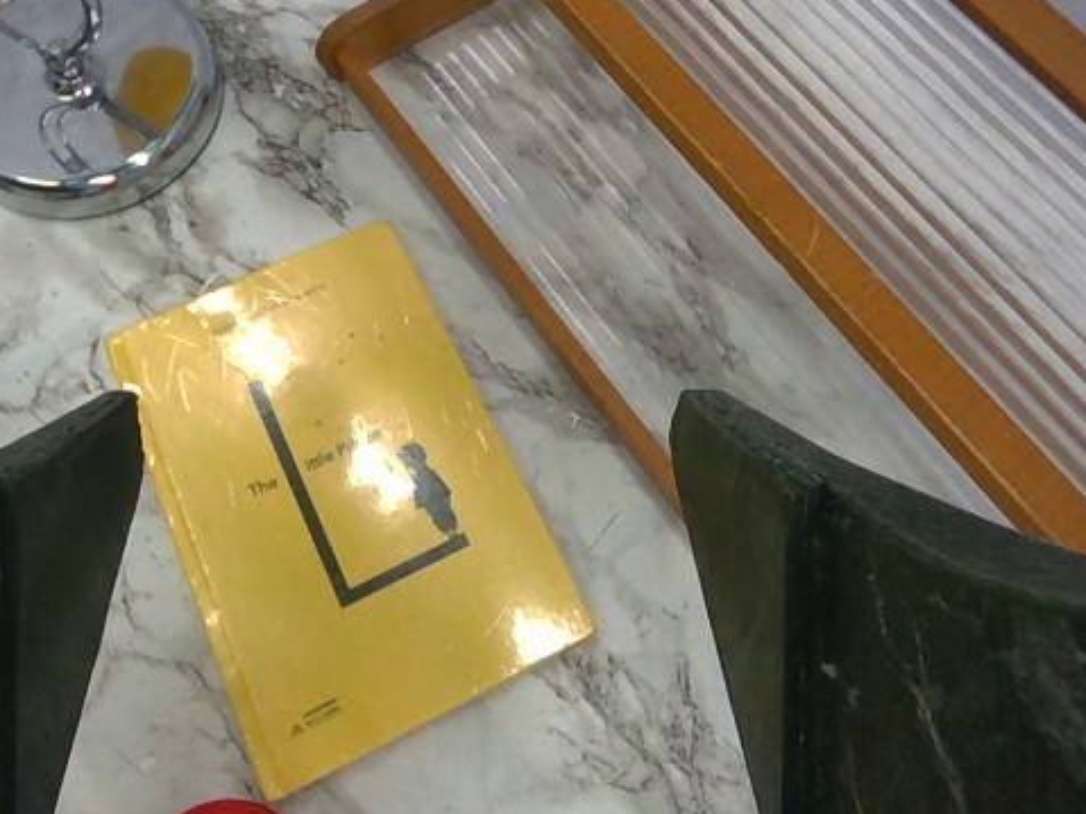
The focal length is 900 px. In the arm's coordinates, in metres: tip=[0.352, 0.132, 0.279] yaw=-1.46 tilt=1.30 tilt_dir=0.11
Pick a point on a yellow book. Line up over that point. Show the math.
Yellow book: at (370, 558)
Spot straight below the gripper: (425, 583)
Error right in the picture ≈ -0.024 m
Error up in the picture ≈ 0.011 m
Picture right, in the arm's axes = (cos(yaw), sin(yaw)) = (cos(-1.46), sin(-1.46)) = (0.111, -0.994)
Picture up, in the arm's axes = (-sin(yaw), cos(yaw)) = (0.994, 0.111)
Move = error right × picture right + error up × picture up = -0.024 × (0.111, -0.994) + 0.011 × (0.994, 0.111) = (0.008, 0.025) m
Target = tip + move = (0.352, 0.132) + (0.008, 0.025) = (0.360, 0.157) m
Length of the move = √(0.008² + 0.025²) = 0.026 m
Lined up before the move (within 0.02 m)? 0.026 ≥ 0.02, so no
